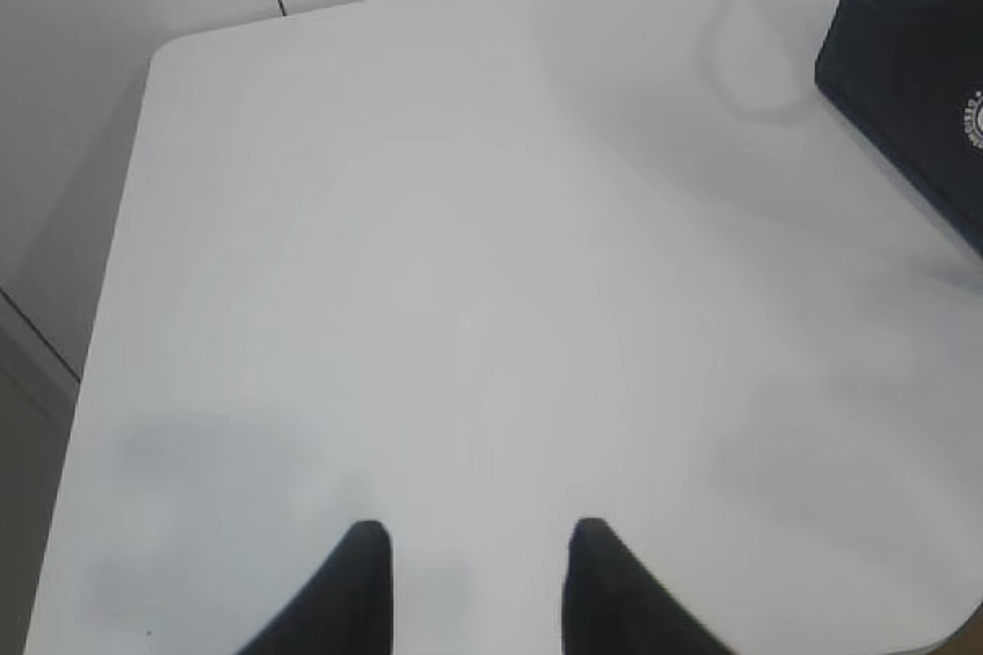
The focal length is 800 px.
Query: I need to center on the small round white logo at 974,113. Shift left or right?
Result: right
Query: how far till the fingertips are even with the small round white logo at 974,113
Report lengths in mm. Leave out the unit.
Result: 324
